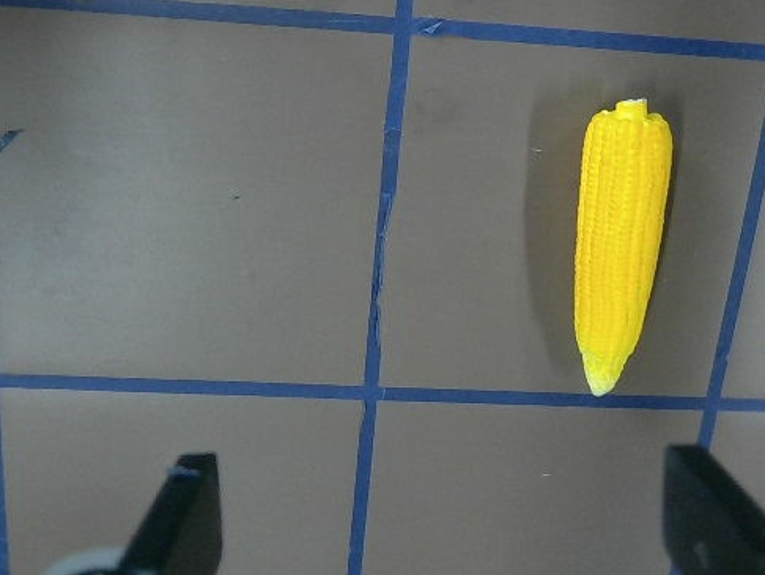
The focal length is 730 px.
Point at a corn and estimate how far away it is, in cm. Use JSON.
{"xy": [628, 140], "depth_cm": 41.4}
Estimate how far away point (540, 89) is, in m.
0.446
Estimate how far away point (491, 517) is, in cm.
52.2
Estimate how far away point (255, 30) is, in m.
0.425
